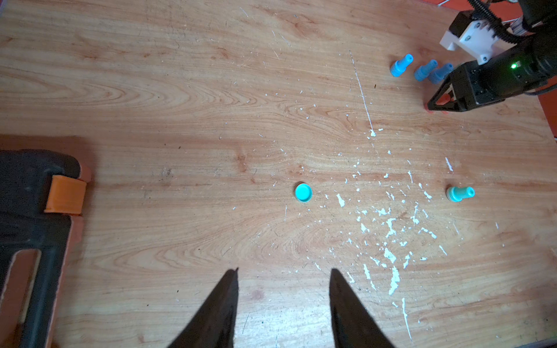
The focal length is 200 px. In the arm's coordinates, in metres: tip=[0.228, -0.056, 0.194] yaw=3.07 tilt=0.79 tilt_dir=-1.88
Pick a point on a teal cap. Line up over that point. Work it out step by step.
Teal cap: at (457, 193)
Where the gripper would land: (249, 249)
Gap right in the image: about 0.362 m
Gap up in the image: about 0.082 m
Image right, in the arm's axes = (cos(yaw), sin(yaw)) = (cos(3.07), sin(3.07)) = (-0.997, 0.072)
Image up, in the arm's axes = (-sin(yaw), cos(yaw)) = (-0.072, -0.997)
Move = gap right * image right + gap up * image up = 0.362 * (-0.997, 0.072) + 0.082 * (-0.072, -0.997) = (-0.367, -0.056) m
Goal = tip + move = (0.228, -0.056) + (-0.367, -0.056) = (-0.139, -0.112) m
Distance to move = sqrt((-0.367)^2 + (-0.056)^2) = 0.371 m
Lined up before moving (within 0.02 m)? 0.371 >= 0.02, so no
